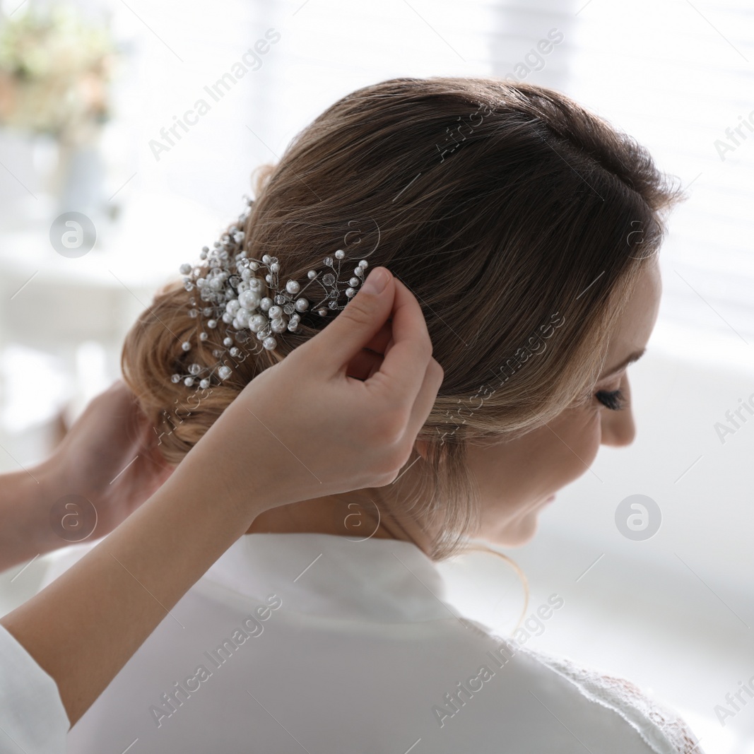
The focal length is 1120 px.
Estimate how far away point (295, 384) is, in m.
0.370
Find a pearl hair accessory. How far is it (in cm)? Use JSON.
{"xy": [256, 299], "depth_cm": 44.6}
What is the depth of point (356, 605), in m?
0.449
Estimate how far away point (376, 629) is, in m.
0.444
